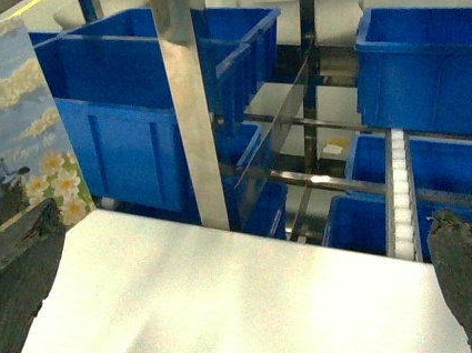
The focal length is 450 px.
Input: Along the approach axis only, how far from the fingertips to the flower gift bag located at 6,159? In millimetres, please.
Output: The flower gift bag located at 6,159 lies ahead of the gripper tips, along the gripper axis, by 166 mm.
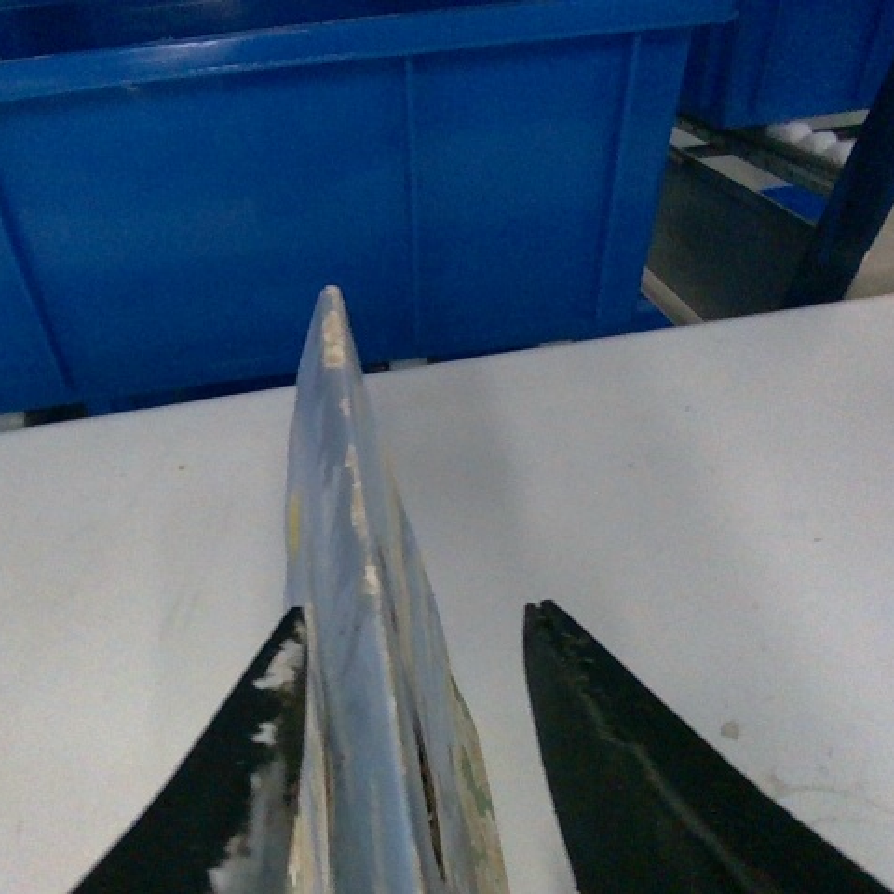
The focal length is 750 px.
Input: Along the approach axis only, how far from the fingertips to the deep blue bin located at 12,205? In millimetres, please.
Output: The deep blue bin located at 12,205 lies ahead of the gripper tips, along the gripper axis, by 261 mm.
